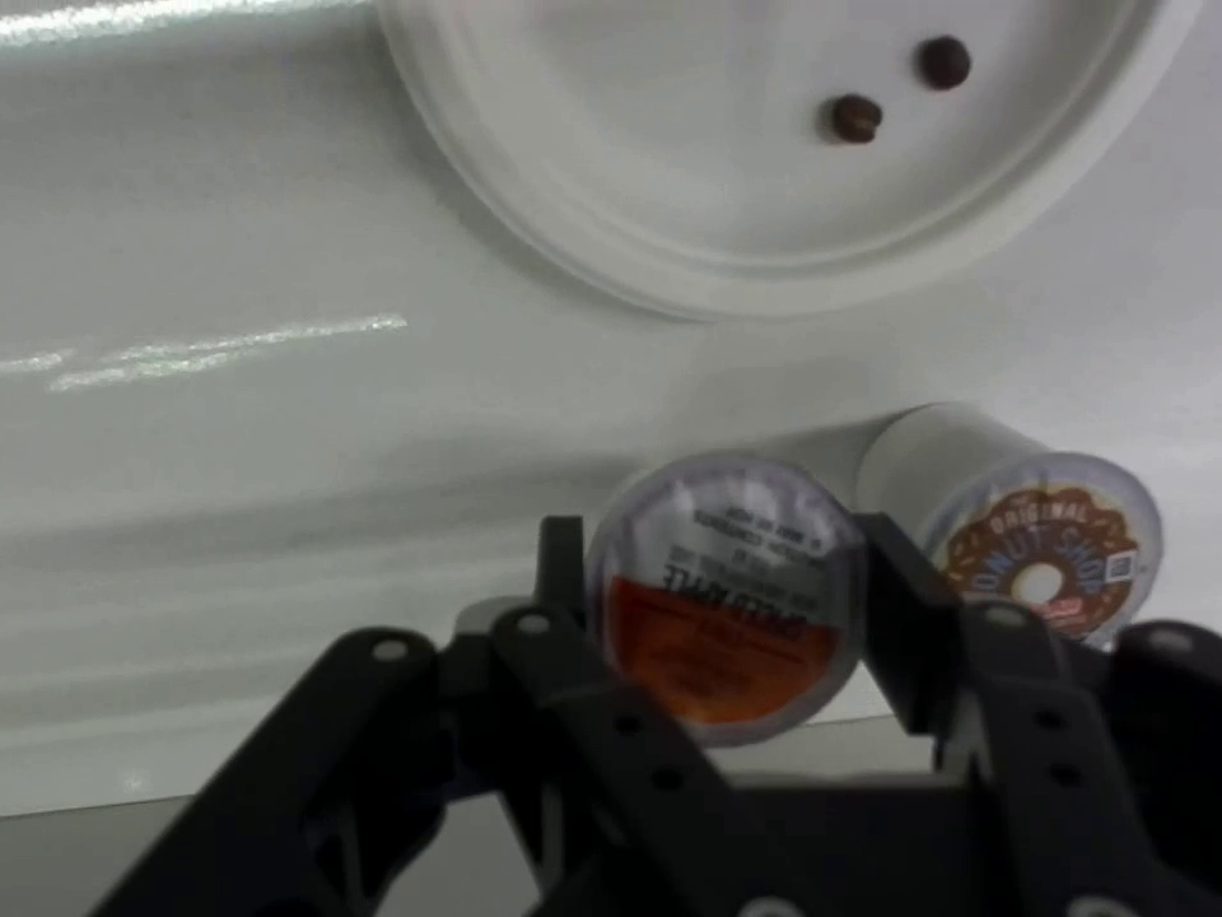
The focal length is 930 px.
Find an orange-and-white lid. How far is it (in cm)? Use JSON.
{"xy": [731, 648], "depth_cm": 16.3}
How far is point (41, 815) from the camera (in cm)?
25.0
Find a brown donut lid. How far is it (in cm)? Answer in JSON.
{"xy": [1038, 547], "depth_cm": 17.2}
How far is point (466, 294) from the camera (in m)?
0.196
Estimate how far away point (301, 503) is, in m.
0.215
